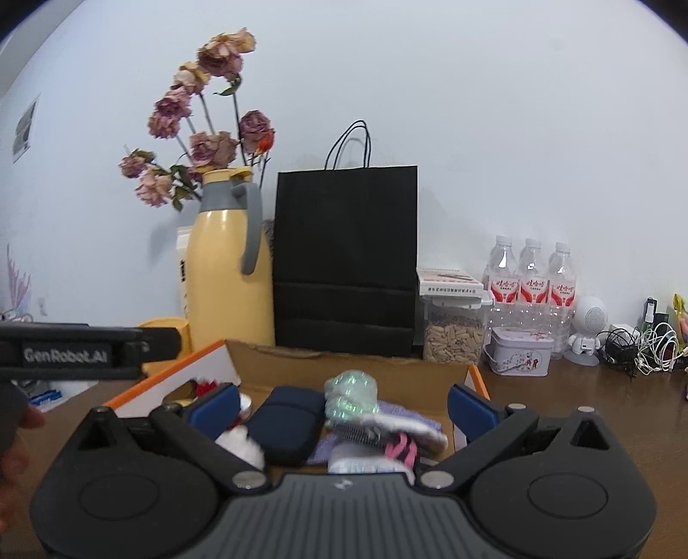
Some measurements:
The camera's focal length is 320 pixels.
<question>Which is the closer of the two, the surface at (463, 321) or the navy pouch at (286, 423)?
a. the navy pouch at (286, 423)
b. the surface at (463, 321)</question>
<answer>a</answer>
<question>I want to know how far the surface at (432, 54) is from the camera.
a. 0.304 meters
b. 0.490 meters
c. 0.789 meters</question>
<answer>b</answer>
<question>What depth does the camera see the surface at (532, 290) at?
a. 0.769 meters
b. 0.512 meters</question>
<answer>b</answer>
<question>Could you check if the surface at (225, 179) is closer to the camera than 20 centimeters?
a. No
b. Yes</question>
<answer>a</answer>
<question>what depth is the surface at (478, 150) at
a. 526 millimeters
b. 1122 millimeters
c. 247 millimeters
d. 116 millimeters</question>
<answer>a</answer>
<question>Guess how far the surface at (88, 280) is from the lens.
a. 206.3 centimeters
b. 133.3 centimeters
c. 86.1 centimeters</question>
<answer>c</answer>
